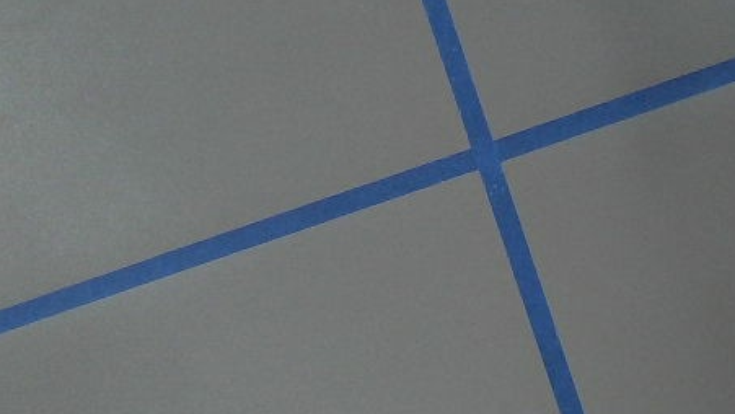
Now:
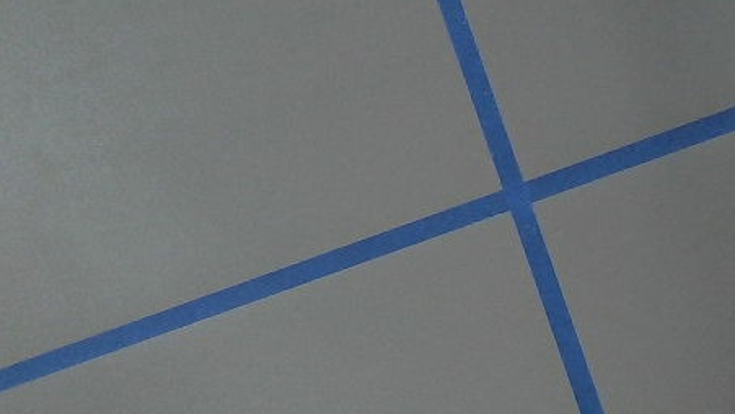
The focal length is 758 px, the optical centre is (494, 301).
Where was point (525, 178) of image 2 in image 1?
[494, 137]
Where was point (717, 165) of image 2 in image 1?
[690, 126]
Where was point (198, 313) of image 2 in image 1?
[153, 273]
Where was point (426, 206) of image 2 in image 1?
[392, 164]
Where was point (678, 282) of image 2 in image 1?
[649, 245]
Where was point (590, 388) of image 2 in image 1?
[559, 353]
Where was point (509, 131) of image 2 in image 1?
[478, 88]
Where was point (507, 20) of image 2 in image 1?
out of view
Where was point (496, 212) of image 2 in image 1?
[464, 171]
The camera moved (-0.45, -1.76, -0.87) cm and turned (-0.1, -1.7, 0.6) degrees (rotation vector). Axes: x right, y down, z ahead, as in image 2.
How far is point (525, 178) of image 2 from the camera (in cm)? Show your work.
Match in image 1: (494, 137)
Lens distortion: small
With the camera's turn undone = (494, 137) rotated by (0.1, 1.7, -0.6) degrees = (515, 135)
Disparity in y = 135 − 178 = -43 px
Pixels from centre = 135 − 301 = -166 px
Depth = (focal length × move down − pixels from centre × move ahead) ÷ disparity = (758 × (-1.76) − (-166) × (-0.87)) ÷ (-43) = (-1334.08 − 144.42) ÷ (-43) = -1478.5 ÷ (-43) = 34.4 cm
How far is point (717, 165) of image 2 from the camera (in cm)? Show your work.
Match in image 1: (690, 126)
Lens distortion: small
With the camera's turn undone = (690, 126) rotated by (0.1, 1.7, -0.6) degrees = (712, 121)
Disparity in y = 121 − 165 = -44 px
Pixels from centre = 121 − 301 = -180 px
Depth = (focal length × move down − pixels from centre × move ahead) ÷ disparity = (758 × (-1.76) − (-180) × (-0.87)) ÷ (-44) = (-1334.08 − 156.6) ÷ (-44) = -1490.68 ÷ (-44) = 33.9 cm
